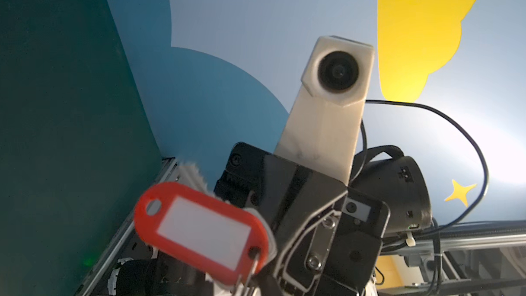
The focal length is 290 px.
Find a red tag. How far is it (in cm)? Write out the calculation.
Pixel: (207, 233)
Opposite edges: (140, 198), (264, 262)
Size in pixels = √((264 - 140)² + (262 - 198)²) = 140 px
Physical size ≈ 4.7 cm
Depth = focal length × physical size / size in pixels = 290 × 4.7 / 140 = 9.7 cm
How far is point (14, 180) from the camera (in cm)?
32.9
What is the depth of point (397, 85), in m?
0.594
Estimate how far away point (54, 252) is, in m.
0.366
